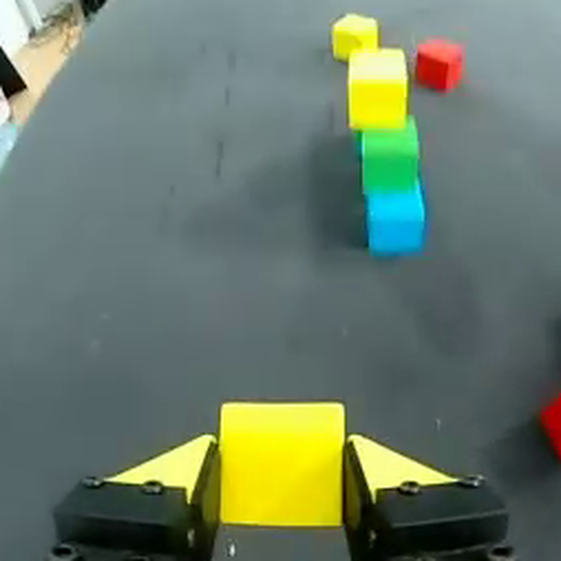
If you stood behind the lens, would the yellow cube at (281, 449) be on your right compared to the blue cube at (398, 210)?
no
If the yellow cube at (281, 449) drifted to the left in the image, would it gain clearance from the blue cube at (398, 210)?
yes
